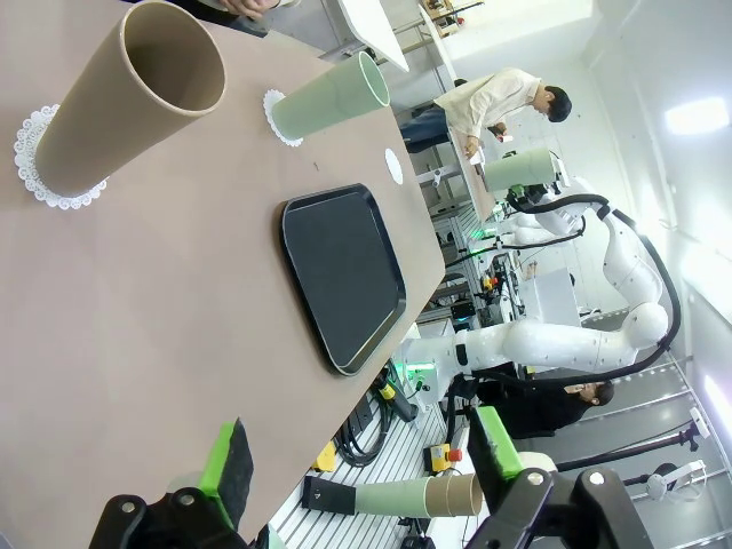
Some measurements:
| camera range to the surface at [411, 40] (feet) | 12 |
| distance between the surface at [237, 143] and the surface at [411, 40] (feet) | 13 |
| farther object (the surface at [484, 46] | the surface at [237, 143]) | surface at [484, 46] |
